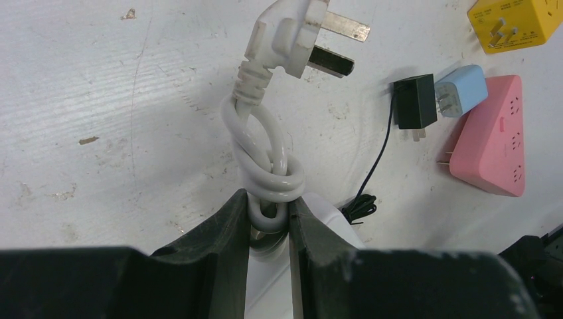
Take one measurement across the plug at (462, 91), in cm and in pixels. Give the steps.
Actual size: about 4.4 cm
Edges: (450, 73), (472, 107)
Apparent size = sqrt((472 - 450)^2 + (107 - 73)^2) = 40 px
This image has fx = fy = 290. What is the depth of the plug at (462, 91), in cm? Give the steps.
Distance from the camera = focal length * actual size / apparent size = 290 * 4.4 / 40 = 31.9 cm
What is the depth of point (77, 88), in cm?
19.4
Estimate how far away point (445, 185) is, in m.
0.348
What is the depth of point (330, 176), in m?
0.283
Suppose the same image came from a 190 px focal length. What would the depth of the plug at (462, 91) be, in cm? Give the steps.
Distance from the camera = focal length * actual size / apparent size = 190 * 4.4 / 40 = 20.9 cm
